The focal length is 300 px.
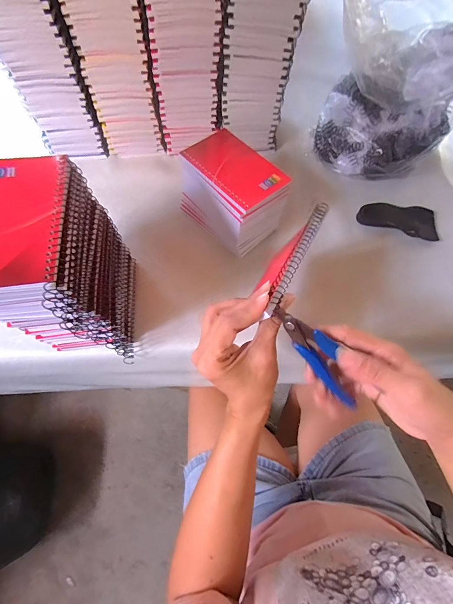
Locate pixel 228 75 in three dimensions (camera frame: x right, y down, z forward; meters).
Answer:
(0.002, -0.314, 0.418)

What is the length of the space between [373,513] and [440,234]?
0.402 m

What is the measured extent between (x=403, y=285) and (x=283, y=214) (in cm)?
20.5

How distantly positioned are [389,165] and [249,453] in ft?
1.442

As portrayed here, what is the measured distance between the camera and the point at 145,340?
14.90 inches

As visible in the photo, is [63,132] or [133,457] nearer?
[63,132]

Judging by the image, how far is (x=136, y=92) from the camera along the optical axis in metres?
0.431

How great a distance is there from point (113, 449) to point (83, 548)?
0.264 meters

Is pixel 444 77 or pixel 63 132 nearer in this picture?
pixel 444 77

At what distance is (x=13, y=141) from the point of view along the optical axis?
520 mm

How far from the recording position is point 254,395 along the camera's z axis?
25.9 centimetres

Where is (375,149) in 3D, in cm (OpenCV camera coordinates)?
(21.7, -22.2, 44.1)

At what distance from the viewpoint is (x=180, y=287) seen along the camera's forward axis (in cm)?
41.6

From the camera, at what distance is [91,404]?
103.3cm

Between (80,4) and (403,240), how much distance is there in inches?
19.73

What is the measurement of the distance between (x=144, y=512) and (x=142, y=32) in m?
1.146

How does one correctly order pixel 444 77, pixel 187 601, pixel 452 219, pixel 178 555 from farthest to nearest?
pixel 452 219 → pixel 444 77 → pixel 178 555 → pixel 187 601

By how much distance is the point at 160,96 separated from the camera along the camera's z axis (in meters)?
0.441

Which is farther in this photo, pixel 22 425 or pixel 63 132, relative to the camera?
pixel 22 425

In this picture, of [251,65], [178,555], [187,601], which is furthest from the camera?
[251,65]

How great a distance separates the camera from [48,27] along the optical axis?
0.349 meters

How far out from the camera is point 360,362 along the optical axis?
0.221m

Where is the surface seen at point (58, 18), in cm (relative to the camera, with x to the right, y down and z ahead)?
(-19.3, -32.5, 34.5)
